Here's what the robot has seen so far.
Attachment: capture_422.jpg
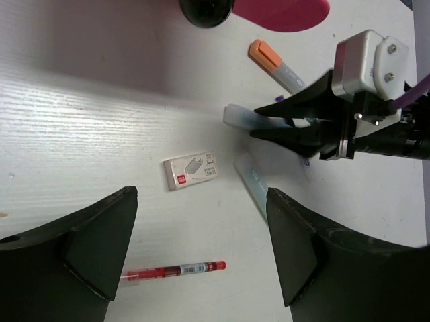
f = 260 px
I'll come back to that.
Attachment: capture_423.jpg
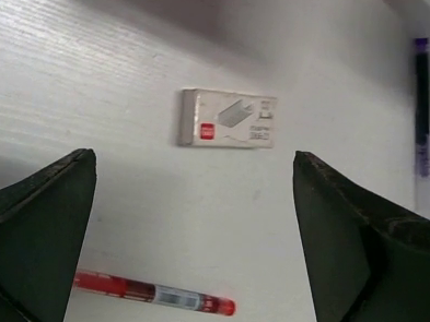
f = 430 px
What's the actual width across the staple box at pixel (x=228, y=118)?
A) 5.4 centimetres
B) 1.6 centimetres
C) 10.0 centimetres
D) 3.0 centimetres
D) 3.0 centimetres
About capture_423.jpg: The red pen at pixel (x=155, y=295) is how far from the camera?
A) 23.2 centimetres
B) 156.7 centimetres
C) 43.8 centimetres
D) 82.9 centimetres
A) 23.2 centimetres
